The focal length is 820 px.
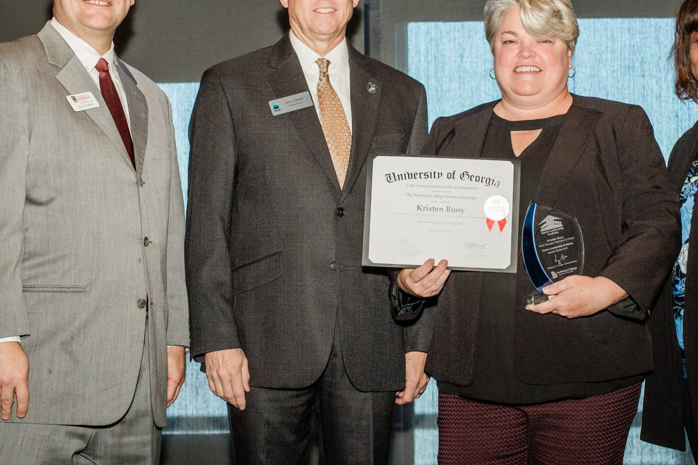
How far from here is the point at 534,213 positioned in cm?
197

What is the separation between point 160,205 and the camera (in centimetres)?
228

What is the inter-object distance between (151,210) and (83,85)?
372 mm

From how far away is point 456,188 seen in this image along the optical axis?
6.46 ft

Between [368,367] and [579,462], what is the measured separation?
0.59 m

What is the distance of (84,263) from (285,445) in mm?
707

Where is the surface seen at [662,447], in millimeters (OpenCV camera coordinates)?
(1186, 812, 3057)

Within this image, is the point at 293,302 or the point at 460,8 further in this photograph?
the point at 460,8

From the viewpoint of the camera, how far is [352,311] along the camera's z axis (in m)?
2.20

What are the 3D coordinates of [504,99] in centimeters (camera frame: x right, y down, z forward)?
(43, -36, 220)

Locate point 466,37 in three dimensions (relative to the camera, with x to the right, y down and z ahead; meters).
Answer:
(0.46, -0.76, 3.14)

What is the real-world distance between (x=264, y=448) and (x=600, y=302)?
0.96 meters

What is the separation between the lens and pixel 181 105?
3.28 m

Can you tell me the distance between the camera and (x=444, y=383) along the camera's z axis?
2123 millimetres

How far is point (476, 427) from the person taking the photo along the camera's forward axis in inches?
81.6

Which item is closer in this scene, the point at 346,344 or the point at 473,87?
the point at 346,344

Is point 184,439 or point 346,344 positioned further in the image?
point 184,439

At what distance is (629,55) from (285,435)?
1.99 m

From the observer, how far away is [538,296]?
6.48 ft

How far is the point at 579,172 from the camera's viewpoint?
2025 mm

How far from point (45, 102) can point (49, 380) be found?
2.30 feet
